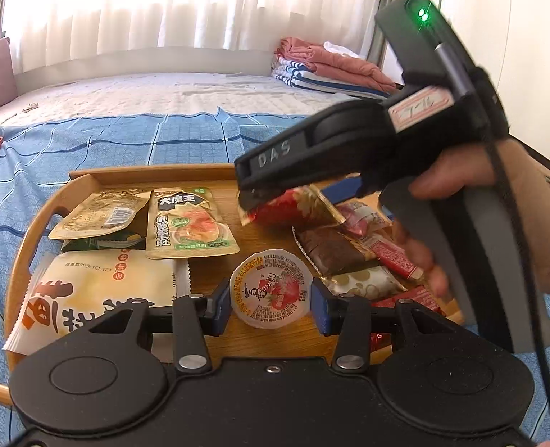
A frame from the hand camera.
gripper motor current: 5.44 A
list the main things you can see wooden tray, snack packets, round lidded cup, blue bedding, folded blankets, curtains, a hand, another gripper device
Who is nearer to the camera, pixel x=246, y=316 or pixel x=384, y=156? pixel x=384, y=156
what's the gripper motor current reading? 5.44 A
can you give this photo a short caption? hand-held gripper over a tray on a bed
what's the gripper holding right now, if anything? a round cup with a printed lid
